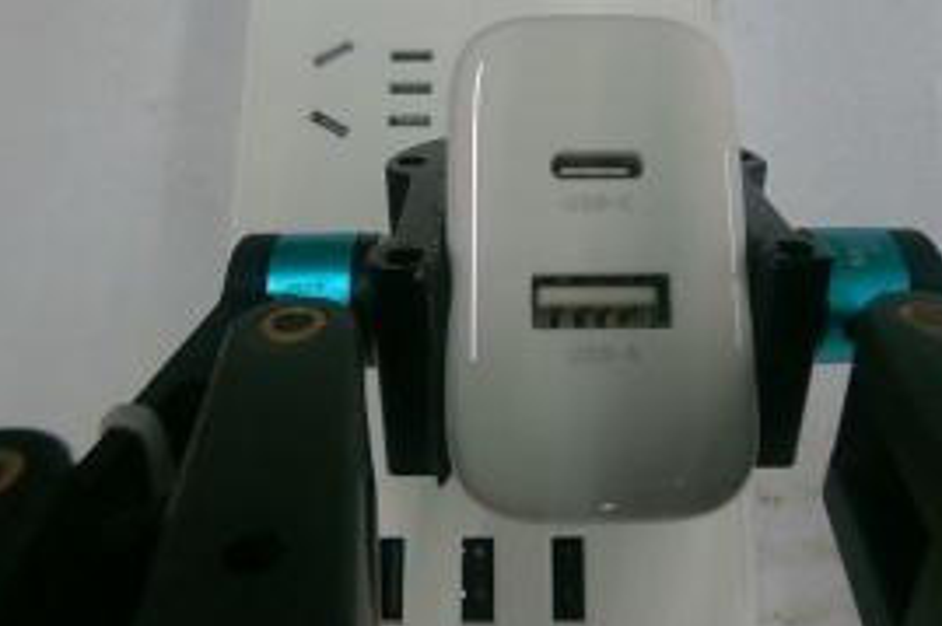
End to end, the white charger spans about 6 centimetres.
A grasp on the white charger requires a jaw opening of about 3 centimetres.
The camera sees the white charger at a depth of 9 centimetres.
